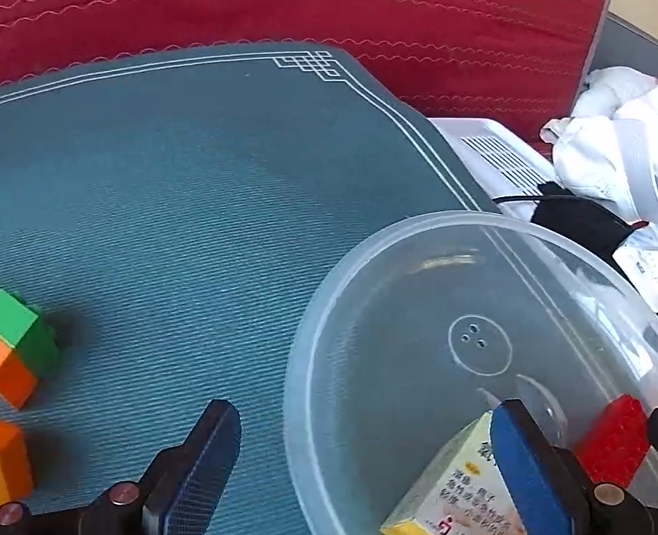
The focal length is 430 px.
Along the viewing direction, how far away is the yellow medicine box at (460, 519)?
That's 4.6 inches.
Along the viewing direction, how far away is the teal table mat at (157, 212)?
That's 10.0 inches.
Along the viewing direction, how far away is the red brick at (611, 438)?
That's 6.4 inches.
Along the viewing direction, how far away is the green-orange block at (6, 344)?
That's 5.7 inches.
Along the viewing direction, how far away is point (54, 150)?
That's 11.2 inches.
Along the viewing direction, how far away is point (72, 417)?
That's 6.4 inches.
